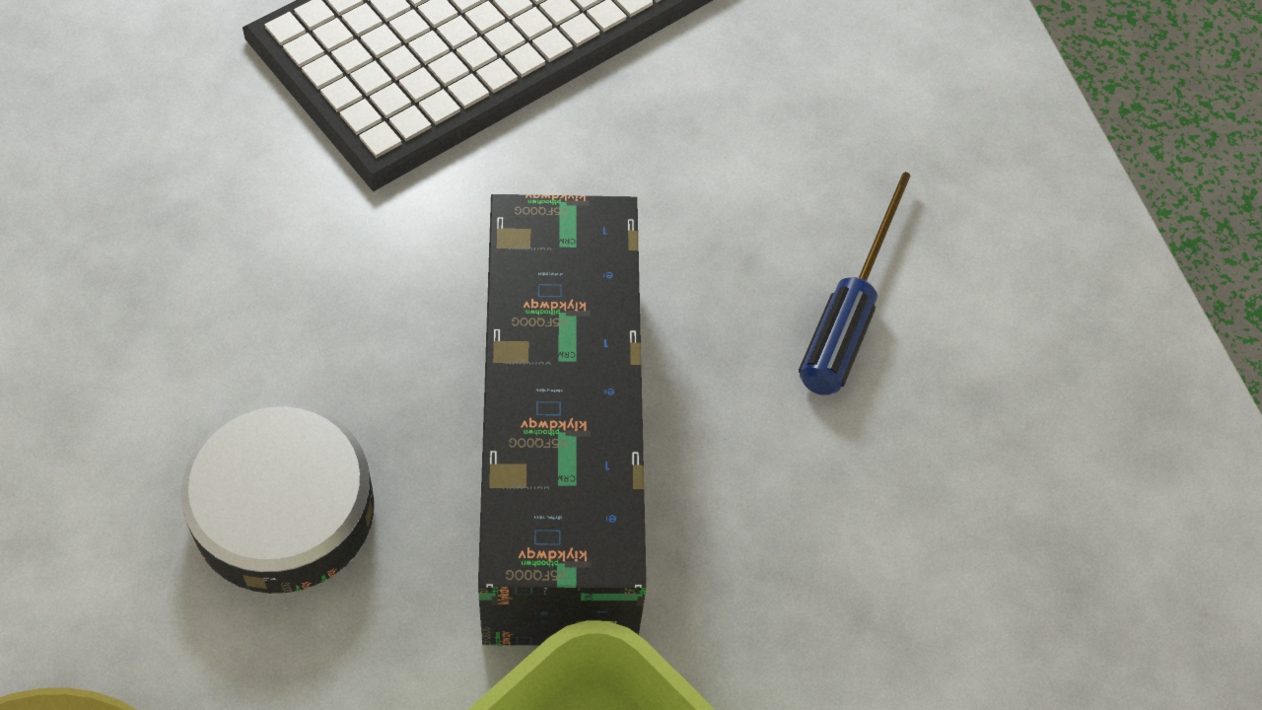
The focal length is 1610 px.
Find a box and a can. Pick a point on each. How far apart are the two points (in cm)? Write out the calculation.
Box: pixel (561, 419), depth ≈ 71.5 cm
Can: pixel (278, 498), depth ≈ 72.8 cm
Gap across the image ≈ 13.4 cm
Depth gap = 72.8 − 71.5 = 1.3 cm
Distance = √(gap across the image² + depth gap²) = √(13.4² + 1.3²) = 13.5 cm
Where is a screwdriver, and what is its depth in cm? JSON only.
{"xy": [845, 319], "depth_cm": 80.8}
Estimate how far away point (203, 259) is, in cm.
83.2
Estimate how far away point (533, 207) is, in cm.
77.2
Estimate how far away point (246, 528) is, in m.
0.720
